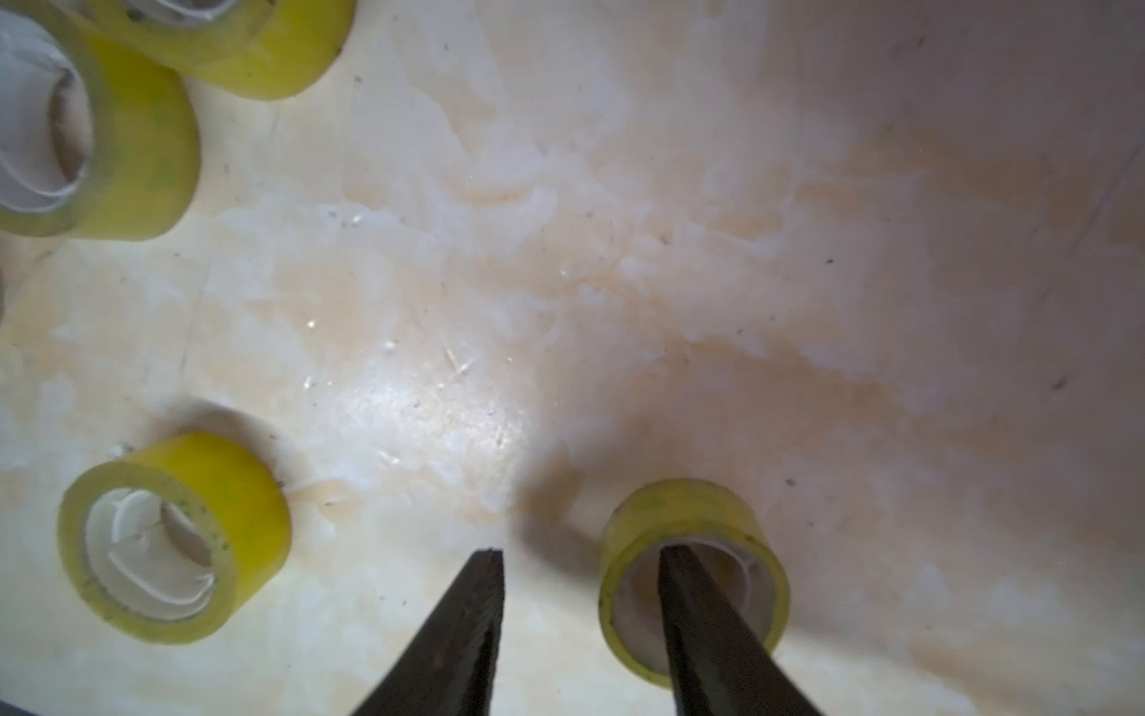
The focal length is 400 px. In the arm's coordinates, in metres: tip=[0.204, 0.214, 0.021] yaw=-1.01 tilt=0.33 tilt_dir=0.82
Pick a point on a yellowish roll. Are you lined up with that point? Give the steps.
Yellowish roll: pixel (173, 530)
Spot straight below the gripper: (579, 544)
Offset right in the image: about -0.117 m
Offset up in the image: about -0.001 m
Image right, in the arm's axes = (cos(yaw), sin(yaw)) = (cos(-1.01), sin(-1.01)) = (0.532, -0.847)
Image up, in the arm's axes = (-sin(yaw), cos(yaw)) = (0.847, 0.532)
Move = offset right * image right + offset up * image up = -0.117 * (0.532, -0.847) + (-0.001) * (0.847, 0.532) = (-0.063, 0.099) m
Goal = tip + move = (0.204, 0.214) + (-0.063, 0.099) = (0.141, 0.313) m
Length of the move = sqrt((-0.063)^2 + 0.099^2) = 0.117 m
Lined up (within 0.02 m)? 0.117 >= 0.02, so no
